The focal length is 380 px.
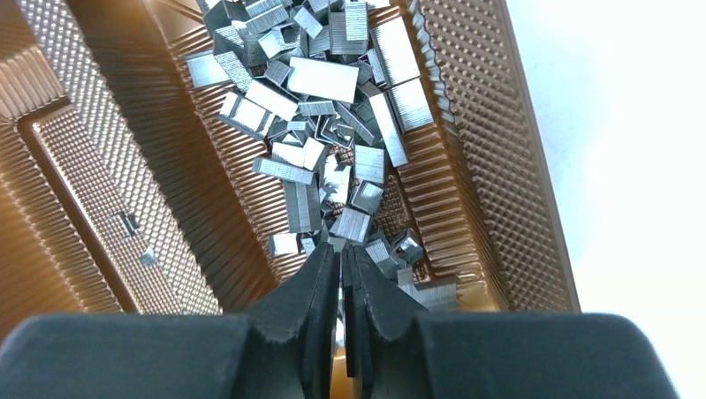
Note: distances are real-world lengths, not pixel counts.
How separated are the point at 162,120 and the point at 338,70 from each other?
0.212 feet

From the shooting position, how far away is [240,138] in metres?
0.157

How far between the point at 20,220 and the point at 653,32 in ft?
0.912

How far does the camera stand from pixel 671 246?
158mm

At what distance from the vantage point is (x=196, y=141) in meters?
0.148

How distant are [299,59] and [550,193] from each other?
0.305 ft

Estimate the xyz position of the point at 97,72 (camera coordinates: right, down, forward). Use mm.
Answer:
(-78, -39, 115)

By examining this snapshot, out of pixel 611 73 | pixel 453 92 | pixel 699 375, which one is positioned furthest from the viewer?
pixel 699 375

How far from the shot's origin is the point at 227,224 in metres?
0.151

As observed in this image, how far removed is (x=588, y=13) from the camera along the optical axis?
136 millimetres

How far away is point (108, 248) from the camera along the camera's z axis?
19.0 cm

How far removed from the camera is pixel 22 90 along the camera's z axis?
6.53 inches

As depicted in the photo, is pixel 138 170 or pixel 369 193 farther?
pixel 369 193

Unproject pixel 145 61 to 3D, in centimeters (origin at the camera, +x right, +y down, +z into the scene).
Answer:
(-7.4, -4.9, 13.4)

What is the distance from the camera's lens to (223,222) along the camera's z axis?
149mm

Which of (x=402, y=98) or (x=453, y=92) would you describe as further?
(x=402, y=98)

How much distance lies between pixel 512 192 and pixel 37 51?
0.193 metres

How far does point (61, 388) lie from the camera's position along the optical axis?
2.9cm

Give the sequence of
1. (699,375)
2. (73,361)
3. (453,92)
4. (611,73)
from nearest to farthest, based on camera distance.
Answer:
(73,361) < (453,92) < (611,73) < (699,375)

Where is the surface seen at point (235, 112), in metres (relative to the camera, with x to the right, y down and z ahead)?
(-0.046, -0.034, 0.151)

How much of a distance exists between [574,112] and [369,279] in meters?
0.107

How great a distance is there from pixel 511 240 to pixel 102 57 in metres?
0.137

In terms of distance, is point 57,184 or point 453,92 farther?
point 57,184
